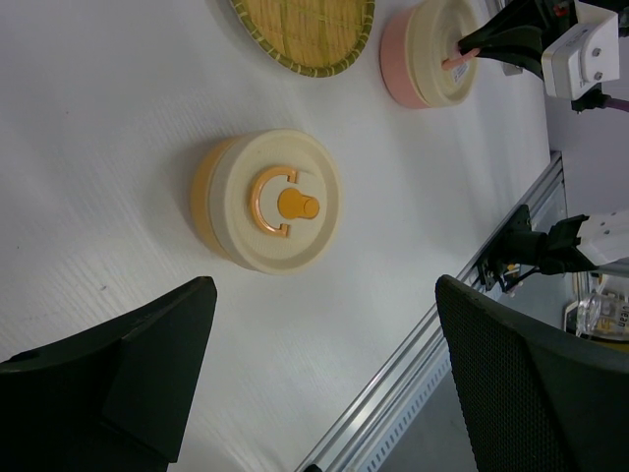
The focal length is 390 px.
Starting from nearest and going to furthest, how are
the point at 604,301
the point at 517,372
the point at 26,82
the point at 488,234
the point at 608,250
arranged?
the point at 517,372
the point at 26,82
the point at 608,250
the point at 488,234
the point at 604,301

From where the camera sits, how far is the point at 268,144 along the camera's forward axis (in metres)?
0.288

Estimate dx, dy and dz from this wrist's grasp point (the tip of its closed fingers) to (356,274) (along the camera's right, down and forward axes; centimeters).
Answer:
(4.3, 2.6, 31.0)

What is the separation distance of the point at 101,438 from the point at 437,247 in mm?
542

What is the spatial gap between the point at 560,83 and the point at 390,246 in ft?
0.850

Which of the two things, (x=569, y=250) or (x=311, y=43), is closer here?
(x=311, y=43)

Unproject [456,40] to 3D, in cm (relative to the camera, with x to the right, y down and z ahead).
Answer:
(15.2, -21.7, 42.2)

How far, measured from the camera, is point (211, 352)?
0.345 metres

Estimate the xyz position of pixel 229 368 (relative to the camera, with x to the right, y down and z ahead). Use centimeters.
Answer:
(-8.5, 12.4, 36.0)

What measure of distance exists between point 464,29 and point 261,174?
31.2cm

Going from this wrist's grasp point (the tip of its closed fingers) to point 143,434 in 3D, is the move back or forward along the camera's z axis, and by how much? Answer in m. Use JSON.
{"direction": "back", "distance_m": 0.055}

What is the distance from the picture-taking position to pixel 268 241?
299 mm

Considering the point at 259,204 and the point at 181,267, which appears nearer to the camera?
the point at 259,204

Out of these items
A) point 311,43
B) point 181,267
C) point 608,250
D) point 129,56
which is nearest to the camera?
point 129,56

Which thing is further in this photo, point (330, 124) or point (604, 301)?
point (604, 301)

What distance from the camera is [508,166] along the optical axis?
2.280 feet

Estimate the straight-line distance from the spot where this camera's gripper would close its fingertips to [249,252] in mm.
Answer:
148

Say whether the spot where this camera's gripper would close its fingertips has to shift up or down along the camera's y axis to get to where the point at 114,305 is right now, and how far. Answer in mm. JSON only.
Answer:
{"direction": "down", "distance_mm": 32}

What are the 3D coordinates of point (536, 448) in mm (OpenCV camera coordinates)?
(44, 43, 78)

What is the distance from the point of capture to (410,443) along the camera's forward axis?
22.84 inches

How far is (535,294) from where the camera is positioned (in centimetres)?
85.4

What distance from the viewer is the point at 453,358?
130mm

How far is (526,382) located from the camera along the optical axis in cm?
8.1

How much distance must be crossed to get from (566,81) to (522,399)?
296 mm

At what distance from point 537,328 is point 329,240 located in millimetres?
247

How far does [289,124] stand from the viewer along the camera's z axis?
0.371 meters

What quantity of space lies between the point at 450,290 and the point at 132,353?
10.0 centimetres
